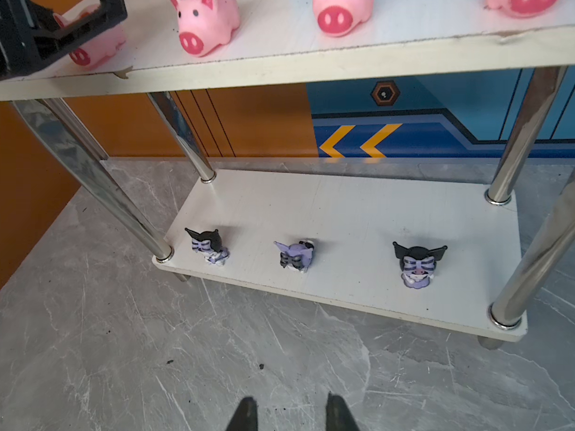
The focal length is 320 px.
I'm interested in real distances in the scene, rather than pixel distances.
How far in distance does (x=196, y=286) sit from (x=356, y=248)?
278 mm

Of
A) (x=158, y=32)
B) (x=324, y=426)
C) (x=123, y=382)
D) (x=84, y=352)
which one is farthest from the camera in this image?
(x=84, y=352)

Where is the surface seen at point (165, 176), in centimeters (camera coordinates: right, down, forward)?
(-28.1, -8.3, 73.7)

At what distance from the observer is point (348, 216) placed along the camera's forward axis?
1.498ft

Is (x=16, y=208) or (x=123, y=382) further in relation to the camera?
(x=16, y=208)

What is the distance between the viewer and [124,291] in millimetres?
561

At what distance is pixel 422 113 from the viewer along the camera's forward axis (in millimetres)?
546

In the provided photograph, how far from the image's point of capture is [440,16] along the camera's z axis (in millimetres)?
156

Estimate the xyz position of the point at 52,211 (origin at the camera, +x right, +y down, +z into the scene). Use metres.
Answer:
(-0.575, -0.006, 0.781)

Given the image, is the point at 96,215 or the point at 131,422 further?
the point at 96,215

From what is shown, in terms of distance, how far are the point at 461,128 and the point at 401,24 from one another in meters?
0.457

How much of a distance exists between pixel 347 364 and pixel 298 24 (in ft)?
1.179

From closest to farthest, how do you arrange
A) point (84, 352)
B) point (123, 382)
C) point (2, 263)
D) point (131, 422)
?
point (131, 422), point (123, 382), point (84, 352), point (2, 263)

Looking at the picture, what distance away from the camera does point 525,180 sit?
49.8 centimetres

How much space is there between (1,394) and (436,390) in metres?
0.651

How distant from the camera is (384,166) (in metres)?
0.587

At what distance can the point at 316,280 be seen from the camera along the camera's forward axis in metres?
0.407

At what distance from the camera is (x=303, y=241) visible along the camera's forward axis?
1.408 feet

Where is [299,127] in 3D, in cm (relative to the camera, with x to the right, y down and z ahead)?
(2.4, -16.2, 63.8)

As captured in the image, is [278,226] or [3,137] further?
[3,137]

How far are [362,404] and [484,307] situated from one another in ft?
0.574

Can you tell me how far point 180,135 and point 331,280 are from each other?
1.051ft

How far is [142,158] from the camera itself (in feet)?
2.648
